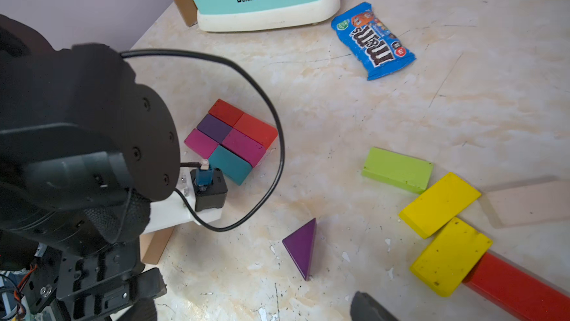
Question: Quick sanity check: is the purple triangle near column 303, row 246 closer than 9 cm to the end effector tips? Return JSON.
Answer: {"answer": false}

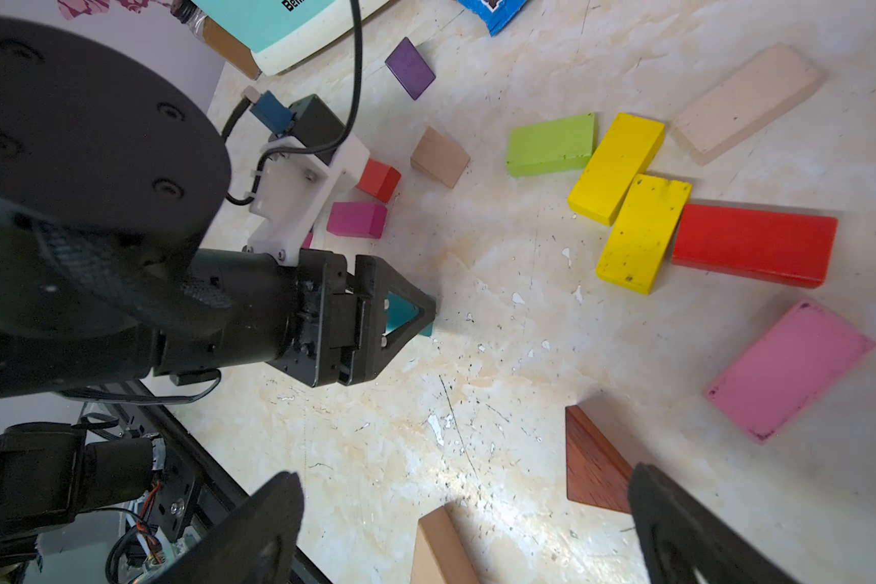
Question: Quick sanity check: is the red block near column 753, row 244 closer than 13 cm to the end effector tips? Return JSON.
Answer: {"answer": false}

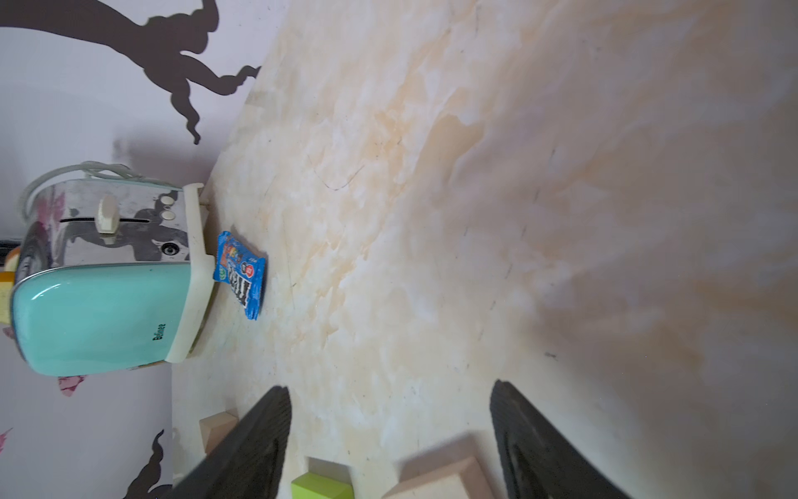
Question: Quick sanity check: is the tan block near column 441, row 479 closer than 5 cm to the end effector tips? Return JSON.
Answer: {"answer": false}

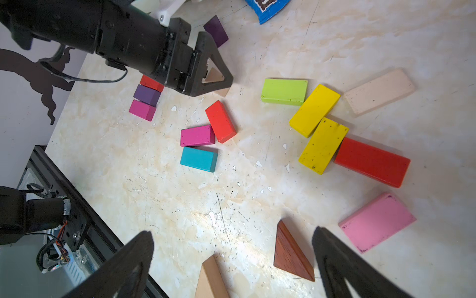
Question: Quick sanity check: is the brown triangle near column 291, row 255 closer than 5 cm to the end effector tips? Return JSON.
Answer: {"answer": false}

